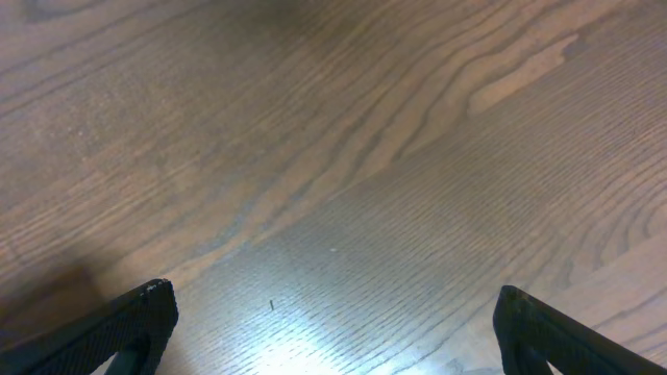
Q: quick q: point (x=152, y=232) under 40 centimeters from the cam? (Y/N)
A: Y
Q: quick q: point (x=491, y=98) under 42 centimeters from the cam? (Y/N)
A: Y
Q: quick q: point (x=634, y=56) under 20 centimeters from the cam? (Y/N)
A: N
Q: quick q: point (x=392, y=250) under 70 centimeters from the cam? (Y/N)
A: Y
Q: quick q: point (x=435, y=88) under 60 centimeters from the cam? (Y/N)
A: Y
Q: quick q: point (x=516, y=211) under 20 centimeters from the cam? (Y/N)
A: N
